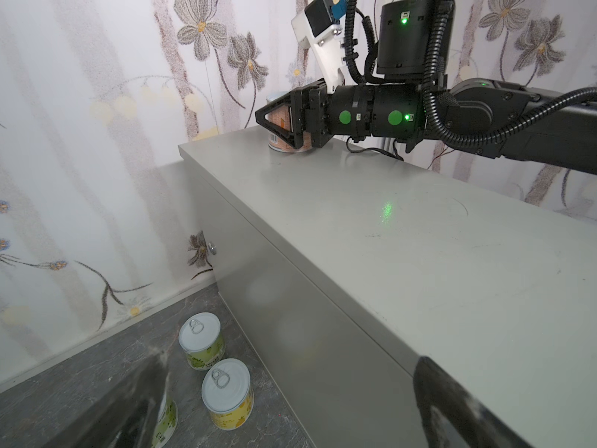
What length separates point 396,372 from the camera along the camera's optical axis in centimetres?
15.2

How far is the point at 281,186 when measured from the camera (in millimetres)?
278

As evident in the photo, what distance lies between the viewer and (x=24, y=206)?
0.385 meters

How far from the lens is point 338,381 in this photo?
0.728 feet

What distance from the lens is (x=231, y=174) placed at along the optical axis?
0.991 ft

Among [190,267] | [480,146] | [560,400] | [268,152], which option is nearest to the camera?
[560,400]

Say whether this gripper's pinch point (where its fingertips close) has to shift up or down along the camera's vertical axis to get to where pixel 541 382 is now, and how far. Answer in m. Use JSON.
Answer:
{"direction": "down", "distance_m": 0.019}

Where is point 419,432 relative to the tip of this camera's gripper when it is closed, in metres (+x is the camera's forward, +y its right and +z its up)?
(0.059, 0.076, -0.066)

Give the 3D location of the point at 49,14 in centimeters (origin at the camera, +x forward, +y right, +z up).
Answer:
(32.5, -34.3, 26.8)

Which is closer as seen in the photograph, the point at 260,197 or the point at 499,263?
the point at 499,263

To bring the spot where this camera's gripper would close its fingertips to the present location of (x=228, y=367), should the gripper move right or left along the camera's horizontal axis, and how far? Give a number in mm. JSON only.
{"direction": "left", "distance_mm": 112}

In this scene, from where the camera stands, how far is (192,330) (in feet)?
1.515

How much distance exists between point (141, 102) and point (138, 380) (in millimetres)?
489

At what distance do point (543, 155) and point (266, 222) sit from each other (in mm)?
264

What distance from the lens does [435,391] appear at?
0.263 feet

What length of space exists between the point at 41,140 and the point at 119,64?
0.164 meters

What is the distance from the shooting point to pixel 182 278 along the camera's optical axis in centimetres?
62.6

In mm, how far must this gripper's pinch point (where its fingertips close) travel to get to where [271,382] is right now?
420

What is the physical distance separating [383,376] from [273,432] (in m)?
0.329

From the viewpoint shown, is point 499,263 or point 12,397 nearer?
point 499,263

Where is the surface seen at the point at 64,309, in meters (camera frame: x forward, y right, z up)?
(0.483, -0.472, -0.161)

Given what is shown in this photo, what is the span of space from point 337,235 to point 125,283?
1.789 feet

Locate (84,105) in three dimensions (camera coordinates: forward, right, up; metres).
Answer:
(0.384, -0.345, 0.179)

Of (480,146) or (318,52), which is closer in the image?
(480,146)

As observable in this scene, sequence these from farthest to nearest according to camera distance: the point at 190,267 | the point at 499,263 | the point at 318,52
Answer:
the point at 190,267, the point at 318,52, the point at 499,263

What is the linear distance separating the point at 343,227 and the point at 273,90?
47.8 cm

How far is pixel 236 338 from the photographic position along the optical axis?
0.514 metres
